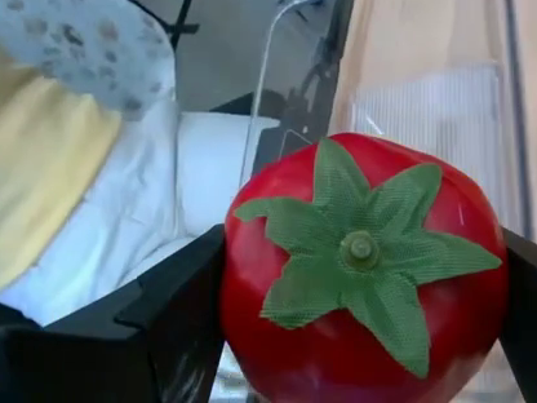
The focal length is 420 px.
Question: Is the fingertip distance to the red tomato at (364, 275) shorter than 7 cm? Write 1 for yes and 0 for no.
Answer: 1

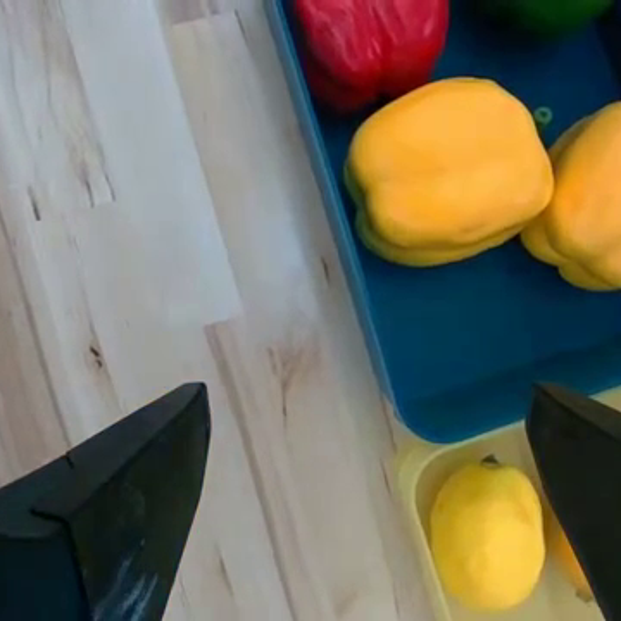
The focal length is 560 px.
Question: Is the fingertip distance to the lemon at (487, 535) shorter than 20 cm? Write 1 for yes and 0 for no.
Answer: 1

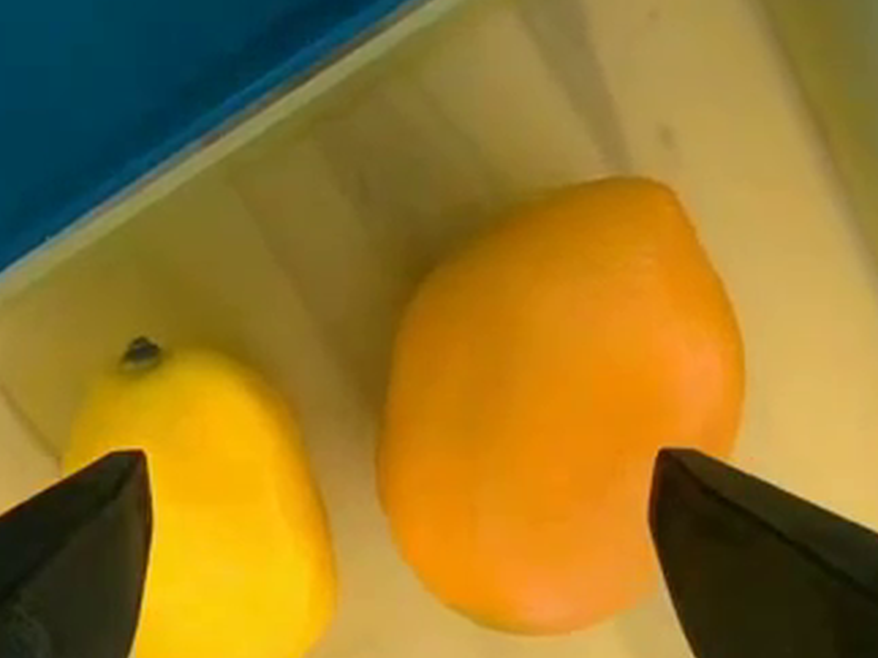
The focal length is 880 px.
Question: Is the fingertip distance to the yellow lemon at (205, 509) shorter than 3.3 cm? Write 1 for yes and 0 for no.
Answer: 0

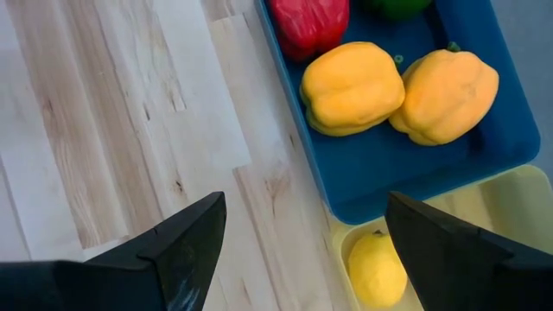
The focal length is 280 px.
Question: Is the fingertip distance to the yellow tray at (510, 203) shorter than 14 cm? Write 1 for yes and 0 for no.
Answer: 0

